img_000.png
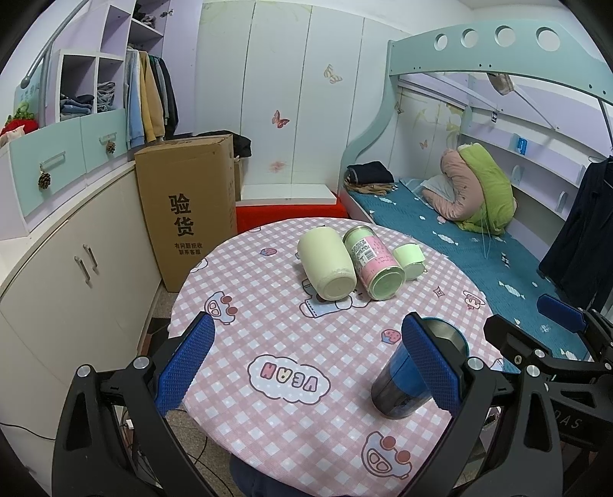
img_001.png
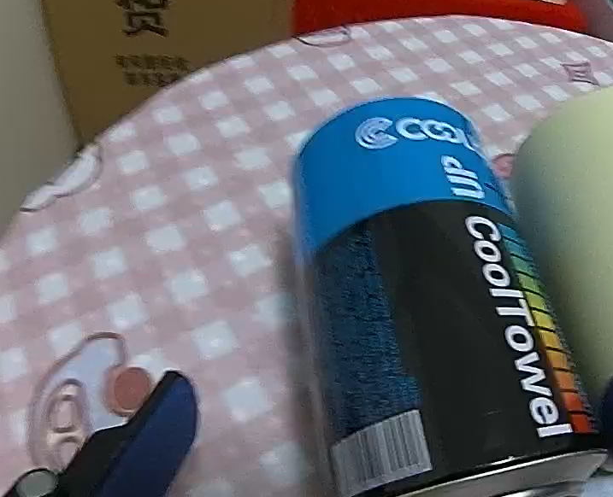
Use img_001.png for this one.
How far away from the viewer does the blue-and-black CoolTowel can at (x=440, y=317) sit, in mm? 105 mm.
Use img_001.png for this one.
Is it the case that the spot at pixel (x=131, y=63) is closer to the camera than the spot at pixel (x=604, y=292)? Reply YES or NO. NO.
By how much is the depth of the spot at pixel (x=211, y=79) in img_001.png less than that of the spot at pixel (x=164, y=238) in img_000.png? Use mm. 801 mm.
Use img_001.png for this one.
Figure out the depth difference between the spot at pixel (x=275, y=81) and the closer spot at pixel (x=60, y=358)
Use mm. 94 mm.
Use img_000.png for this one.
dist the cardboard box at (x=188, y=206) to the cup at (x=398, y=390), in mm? 1086 mm.
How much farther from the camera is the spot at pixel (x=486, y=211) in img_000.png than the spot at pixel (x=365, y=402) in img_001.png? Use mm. 1099 mm.
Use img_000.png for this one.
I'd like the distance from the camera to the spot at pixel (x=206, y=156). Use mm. 882 mm.
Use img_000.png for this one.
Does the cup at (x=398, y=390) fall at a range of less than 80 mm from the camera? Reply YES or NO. NO.
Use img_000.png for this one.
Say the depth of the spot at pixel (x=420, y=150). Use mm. 1770 mm.
